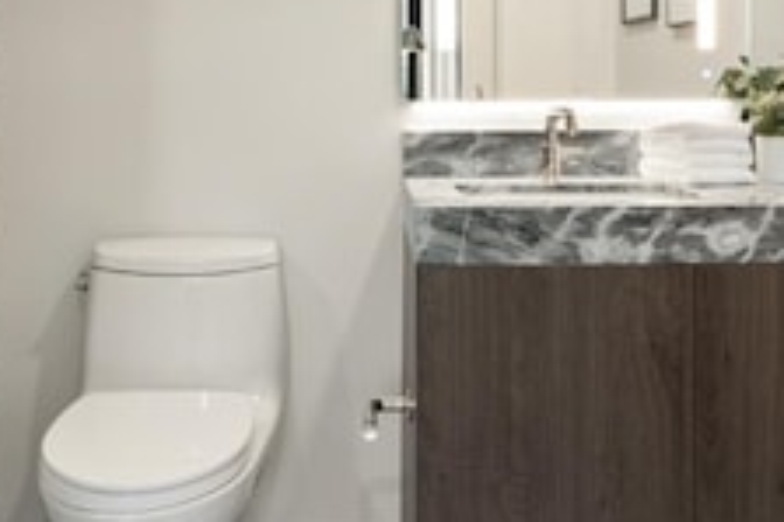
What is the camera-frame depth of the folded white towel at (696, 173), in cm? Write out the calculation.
Edge pixels: (638, 170), (754, 176)
Actual size parallel to the image plane ≈ 24.1 cm
Size in pixels = √((754 - 638)² + (176 - 170)²) = 116 px
Focal length ≈ 1120 px
Distance = focal length · actual size / size in pixels = 1120 · 24.1 / 116 = 232.7 cm
